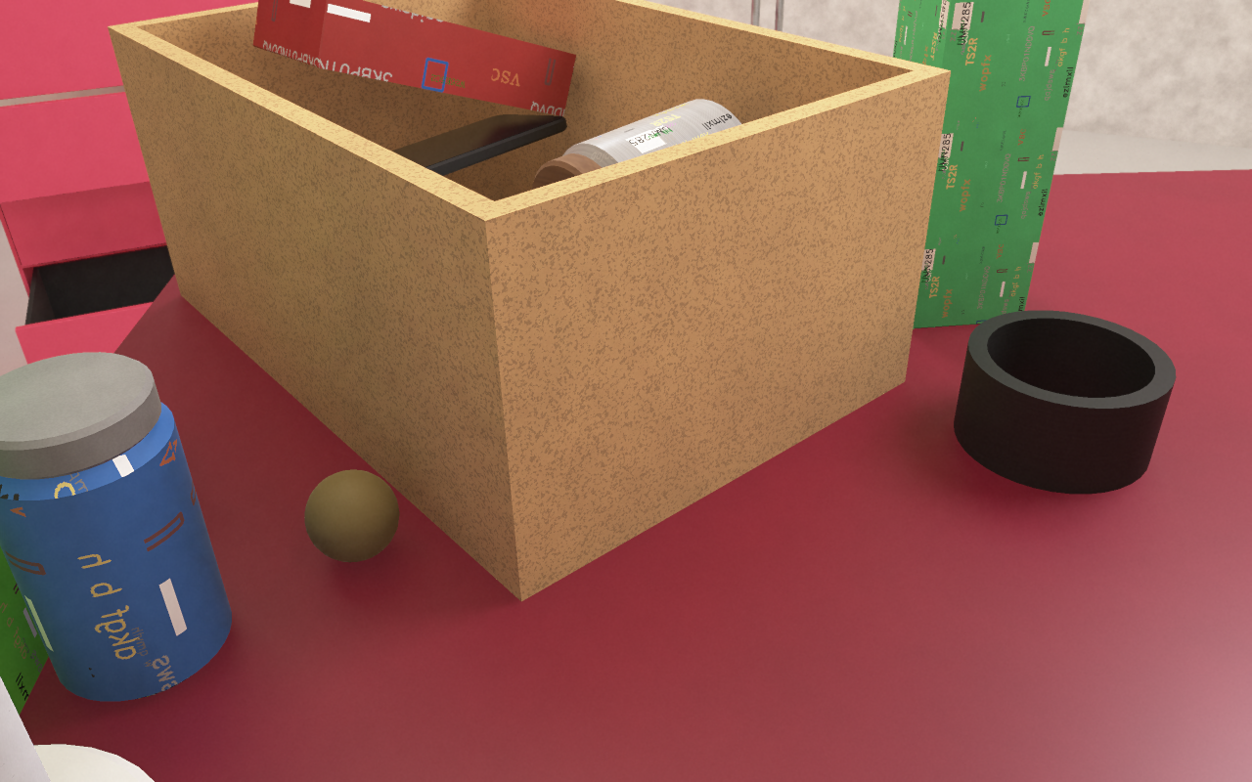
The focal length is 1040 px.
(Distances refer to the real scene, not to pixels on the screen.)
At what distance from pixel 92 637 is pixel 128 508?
0.06 meters

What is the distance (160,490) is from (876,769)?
26.6cm

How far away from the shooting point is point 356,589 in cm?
44.1

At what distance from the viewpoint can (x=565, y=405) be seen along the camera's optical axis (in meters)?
0.40

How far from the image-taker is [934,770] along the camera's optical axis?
0.36 m

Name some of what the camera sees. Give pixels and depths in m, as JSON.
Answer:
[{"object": "jar", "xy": [106, 527], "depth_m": 0.347}]

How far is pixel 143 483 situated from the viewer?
0.35 m

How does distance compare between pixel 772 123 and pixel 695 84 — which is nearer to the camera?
pixel 772 123

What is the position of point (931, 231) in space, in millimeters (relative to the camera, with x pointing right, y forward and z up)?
(174, 591, 91)

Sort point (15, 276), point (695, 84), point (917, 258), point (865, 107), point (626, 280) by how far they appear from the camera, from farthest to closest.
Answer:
point (15, 276) → point (695, 84) → point (917, 258) → point (865, 107) → point (626, 280)

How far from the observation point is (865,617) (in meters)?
0.42

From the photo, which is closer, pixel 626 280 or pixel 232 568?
pixel 626 280

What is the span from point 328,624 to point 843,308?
0.906 feet

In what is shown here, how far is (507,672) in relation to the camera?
40.1 cm

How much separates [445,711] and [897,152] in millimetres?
315

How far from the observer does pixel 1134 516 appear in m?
0.47

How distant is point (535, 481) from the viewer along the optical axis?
16.12 inches

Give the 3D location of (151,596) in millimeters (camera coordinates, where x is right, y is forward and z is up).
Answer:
(-168, 368, -73)
